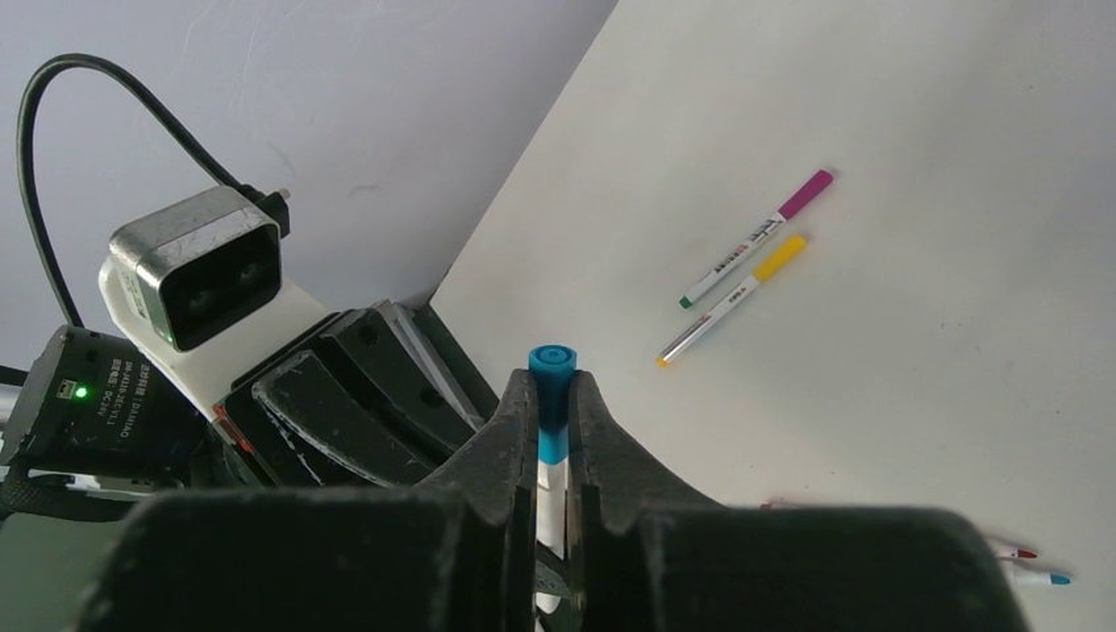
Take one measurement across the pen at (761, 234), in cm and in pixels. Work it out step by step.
True span ≈ 14.2 cm
Opposite edges: (683, 306), (829, 172)
Span in pixels = √((829 - 683)² + (306 - 172)²) = 198 px
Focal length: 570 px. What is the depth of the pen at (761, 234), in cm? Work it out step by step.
Depth = focal length × true span / span in pixels = 570 × 14.2 / 198 = 40.9 cm
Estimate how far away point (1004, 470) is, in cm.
28.9
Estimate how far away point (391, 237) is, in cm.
72.9
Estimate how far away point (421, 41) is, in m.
0.622
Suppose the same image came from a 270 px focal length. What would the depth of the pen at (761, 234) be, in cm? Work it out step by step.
Depth = focal length × true span / span in pixels = 270 × 14.2 / 198 = 19.4 cm
